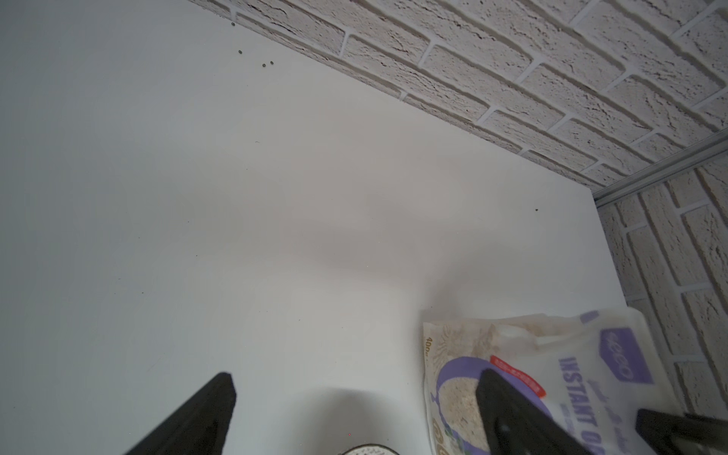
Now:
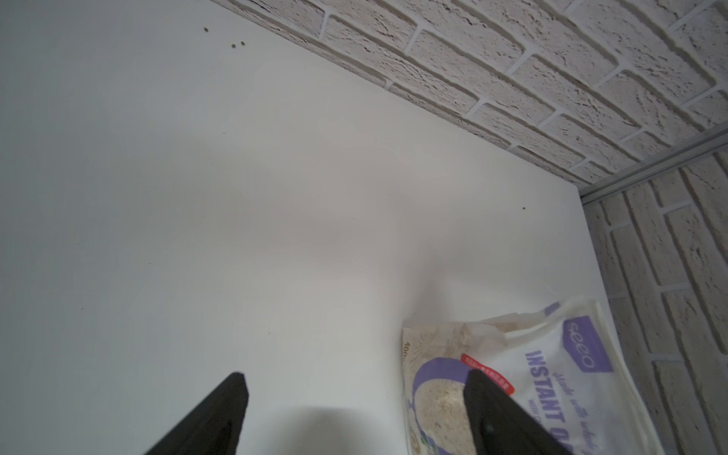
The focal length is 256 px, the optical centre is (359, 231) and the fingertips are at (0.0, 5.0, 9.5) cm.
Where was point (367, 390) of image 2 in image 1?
[388, 378]
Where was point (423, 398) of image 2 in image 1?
[449, 394]
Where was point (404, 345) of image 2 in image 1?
[426, 340]
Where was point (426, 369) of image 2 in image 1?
[452, 366]
